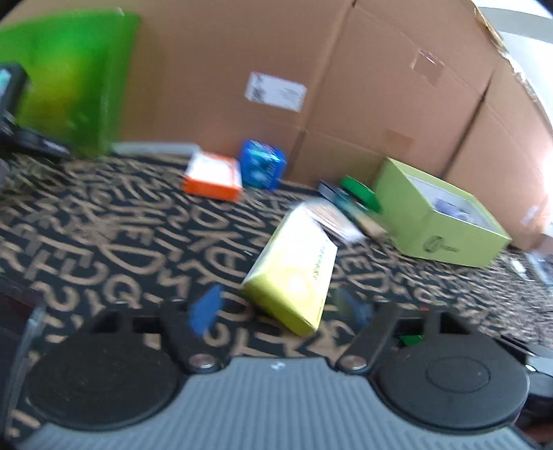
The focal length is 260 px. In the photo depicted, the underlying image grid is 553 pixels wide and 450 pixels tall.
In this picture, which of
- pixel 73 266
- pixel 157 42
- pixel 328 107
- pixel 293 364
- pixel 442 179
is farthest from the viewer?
pixel 442 179

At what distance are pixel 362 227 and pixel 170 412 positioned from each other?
1.182ft

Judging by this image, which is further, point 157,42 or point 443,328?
point 157,42

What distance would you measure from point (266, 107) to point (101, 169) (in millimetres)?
249

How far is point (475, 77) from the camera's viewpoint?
0.33m

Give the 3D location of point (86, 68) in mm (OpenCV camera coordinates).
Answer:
(-234, -190, 204)

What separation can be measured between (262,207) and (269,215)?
0.056 feet

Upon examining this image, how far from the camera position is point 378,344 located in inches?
2.64

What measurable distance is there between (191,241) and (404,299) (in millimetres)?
248

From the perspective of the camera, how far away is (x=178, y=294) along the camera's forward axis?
188 mm

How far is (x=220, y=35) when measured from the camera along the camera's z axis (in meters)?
0.27

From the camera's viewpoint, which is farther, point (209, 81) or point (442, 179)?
point (442, 179)

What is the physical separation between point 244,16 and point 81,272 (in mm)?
350

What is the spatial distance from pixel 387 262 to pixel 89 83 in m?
0.46

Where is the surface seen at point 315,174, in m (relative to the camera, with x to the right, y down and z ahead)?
(0.064, -0.085, 0.432)

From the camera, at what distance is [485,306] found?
311 mm

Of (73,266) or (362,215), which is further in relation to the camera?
(362,215)

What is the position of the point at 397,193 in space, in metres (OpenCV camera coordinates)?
(0.196, -0.051, 0.387)

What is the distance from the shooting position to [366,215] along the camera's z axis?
366mm

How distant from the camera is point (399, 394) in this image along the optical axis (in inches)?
1.77

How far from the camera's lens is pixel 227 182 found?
308mm

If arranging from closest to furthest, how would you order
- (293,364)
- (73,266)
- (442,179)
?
(293,364) < (73,266) < (442,179)

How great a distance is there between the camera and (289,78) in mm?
324
